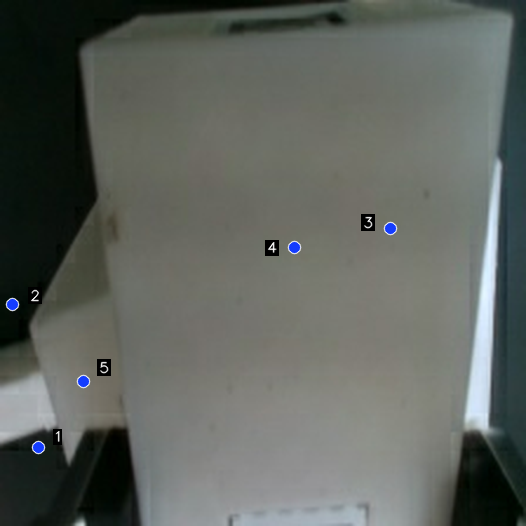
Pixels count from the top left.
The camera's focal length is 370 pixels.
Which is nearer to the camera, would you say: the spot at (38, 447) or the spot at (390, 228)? spot at (390, 228)
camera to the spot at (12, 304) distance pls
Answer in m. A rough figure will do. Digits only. 0.23
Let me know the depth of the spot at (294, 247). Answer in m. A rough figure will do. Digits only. 0.06
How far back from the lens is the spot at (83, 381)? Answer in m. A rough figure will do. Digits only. 0.11
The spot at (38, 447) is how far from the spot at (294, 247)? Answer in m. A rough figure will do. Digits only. 0.26
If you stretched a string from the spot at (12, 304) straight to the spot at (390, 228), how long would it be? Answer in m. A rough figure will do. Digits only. 0.25
